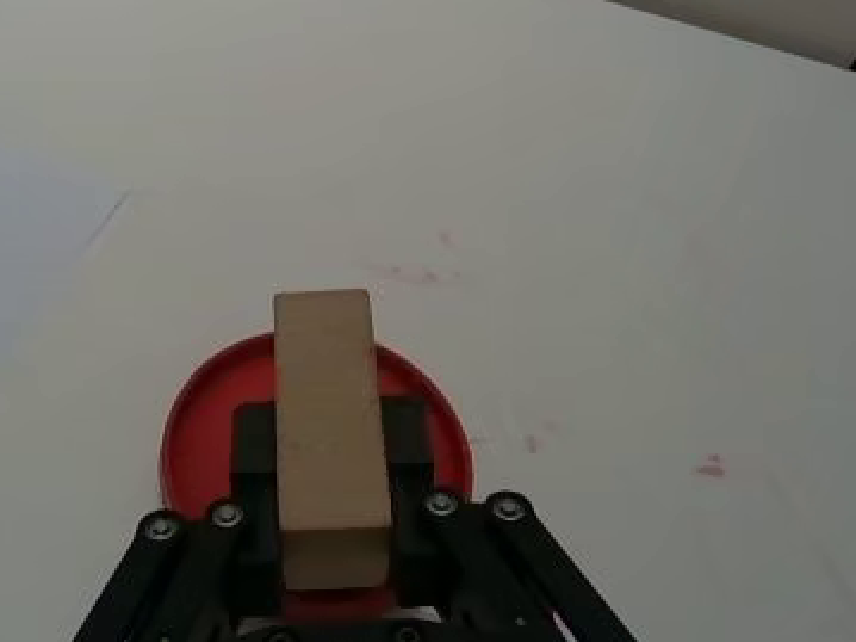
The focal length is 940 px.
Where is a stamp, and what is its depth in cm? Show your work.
Pixel: (330, 437)
Endpoints: (323, 293), (338, 588)
Span in pixels = √((338 - 323)² + (588 - 293)²) = 295 px
Physical span ≈ 5.2 cm
Depth = focal length · physical span / span in pixels = 940 · 5.2 / 295 = 16.6 cm
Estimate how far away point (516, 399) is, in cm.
24.3
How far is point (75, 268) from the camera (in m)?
0.252
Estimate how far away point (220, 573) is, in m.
0.140
